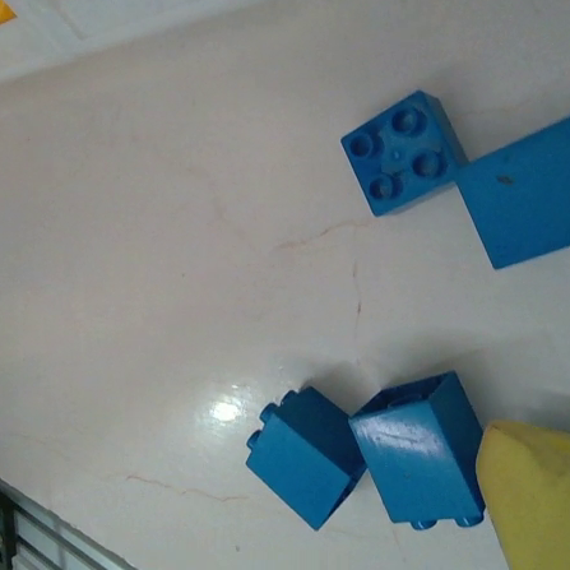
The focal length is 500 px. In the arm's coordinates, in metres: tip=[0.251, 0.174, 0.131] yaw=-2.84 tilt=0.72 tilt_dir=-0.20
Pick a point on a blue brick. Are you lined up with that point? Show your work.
Blue brick: pixel (403, 154)
Going straight down, the gripper lands at: (426, 319)
Gap right in the image ≈ -0.004 m
Gap up in the image ≈ 0.060 m
Image right, in the arm's axes = (cos(yaw), sin(yaw)) = (cos(-2.84), sin(-2.84)) = (-0.955, -0.297)
Image up, in the arm's axes = (-sin(yaw), cos(yaw)) = (0.297, -0.955)
Move = gap right × image right + gap up × image up = -0.004 × (-0.955, -0.297) + 0.060 × (0.297, -0.955) = (0.022, -0.056) m
Target = tip + move = (0.251, 0.174) + (0.022, -0.056) = (0.273, 0.118) m
Distance to move = √(0.022² + (-0.056)²) = 0.060 m
Lined up (within 0.02 m)? 0.060 ≥ 0.02, so no
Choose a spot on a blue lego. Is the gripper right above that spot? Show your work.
Blue lego: pixel (418, 432)
Going straight down, the gripper lands at: (426, 319)
Gap right in the image ≈ 0.009 m
Gap up in the image ≈ -0.030 m
Image right, in the arm's axes = (cos(yaw), sin(yaw)) = (cos(-2.84), sin(-2.84)) = (-0.955, -0.297)
Image up, in the arm's axes = (-sin(yaw), cos(yaw)) = (0.297, -0.955)
Move = gap right × image right + gap up × image up = 0.009 × (-0.955, -0.297) + (-0.030) × (0.297, -0.955) = (-0.018, 0.026) m
Target = tip + move = (0.251, 0.174) + (-0.018, 0.026) = (0.233, 0.200) m
Distance to move = √((-0.018)² + 0.026²) = 0.032 m
Lined up (within 0.02 m)? 0.032 ≥ 0.02, so no
